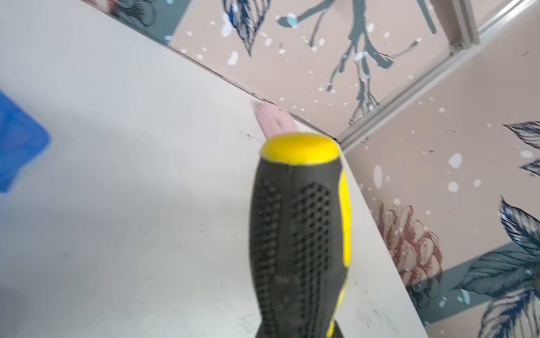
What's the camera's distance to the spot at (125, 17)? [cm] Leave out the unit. 45.2
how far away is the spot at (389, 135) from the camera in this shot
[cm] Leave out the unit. 78.3
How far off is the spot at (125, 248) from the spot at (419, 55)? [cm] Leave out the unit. 75.3
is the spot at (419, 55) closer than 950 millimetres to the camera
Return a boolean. True
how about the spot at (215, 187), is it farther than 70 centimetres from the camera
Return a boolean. False
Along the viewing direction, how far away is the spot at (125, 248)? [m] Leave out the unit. 0.253
